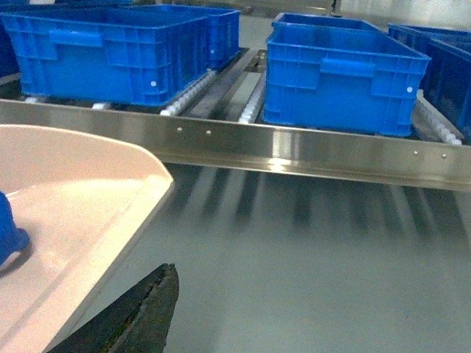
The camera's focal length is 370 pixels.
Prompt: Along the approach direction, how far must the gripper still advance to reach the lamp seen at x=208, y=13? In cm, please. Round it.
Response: no lamp in view

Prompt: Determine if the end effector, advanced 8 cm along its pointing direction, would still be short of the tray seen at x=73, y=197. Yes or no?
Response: yes

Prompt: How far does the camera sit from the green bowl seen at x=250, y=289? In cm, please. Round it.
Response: not in frame

